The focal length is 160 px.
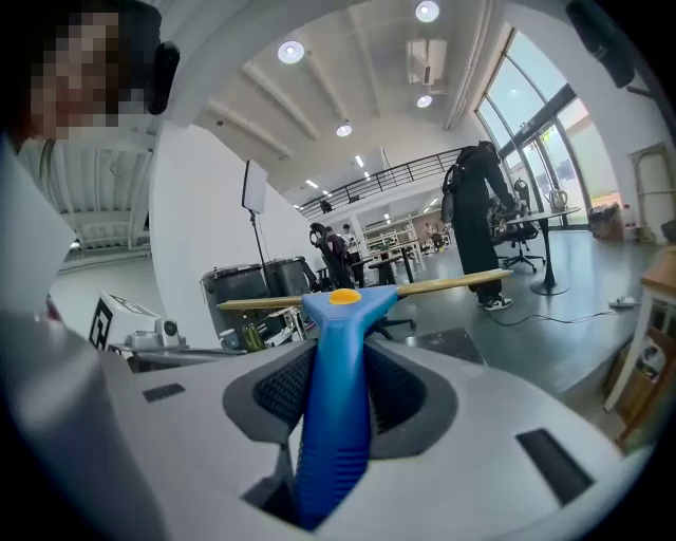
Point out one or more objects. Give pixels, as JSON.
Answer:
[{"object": "blade", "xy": [444, 282]}]

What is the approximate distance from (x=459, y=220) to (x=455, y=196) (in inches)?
8.21

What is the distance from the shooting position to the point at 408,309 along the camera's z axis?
73.96 inches

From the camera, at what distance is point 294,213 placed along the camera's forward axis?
3.674 metres

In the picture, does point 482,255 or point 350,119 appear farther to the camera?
point 350,119

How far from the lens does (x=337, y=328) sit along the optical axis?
0.100m

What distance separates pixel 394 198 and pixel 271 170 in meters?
5.214

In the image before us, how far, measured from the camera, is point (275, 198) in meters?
3.178

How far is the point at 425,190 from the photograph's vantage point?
5221mm

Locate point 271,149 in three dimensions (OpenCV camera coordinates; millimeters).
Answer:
(-2695, -4642, 5208)

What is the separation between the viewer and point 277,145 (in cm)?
499.8

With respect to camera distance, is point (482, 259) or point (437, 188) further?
point (437, 188)

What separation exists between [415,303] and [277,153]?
23.273ft

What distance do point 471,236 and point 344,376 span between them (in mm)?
1496

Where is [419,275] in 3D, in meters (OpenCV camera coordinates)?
(1.701, 0.178, 3.212)

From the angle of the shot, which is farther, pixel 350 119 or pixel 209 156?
pixel 350 119

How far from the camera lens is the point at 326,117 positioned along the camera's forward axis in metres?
4.537

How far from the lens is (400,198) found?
5635 millimetres
